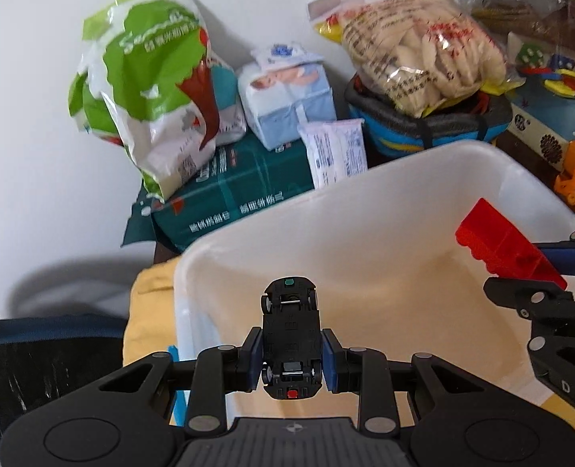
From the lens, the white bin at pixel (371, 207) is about 21.6 centimeters away.
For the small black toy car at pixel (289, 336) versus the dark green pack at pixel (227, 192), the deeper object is the dark green pack.
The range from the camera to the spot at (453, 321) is 24.4 centimeters.
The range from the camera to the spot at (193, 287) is 19.1 centimeters.
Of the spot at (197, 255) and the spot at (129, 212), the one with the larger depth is the spot at (129, 212).
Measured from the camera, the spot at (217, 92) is 34.4 centimeters away.
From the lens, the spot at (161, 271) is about 37.4 centimeters away.
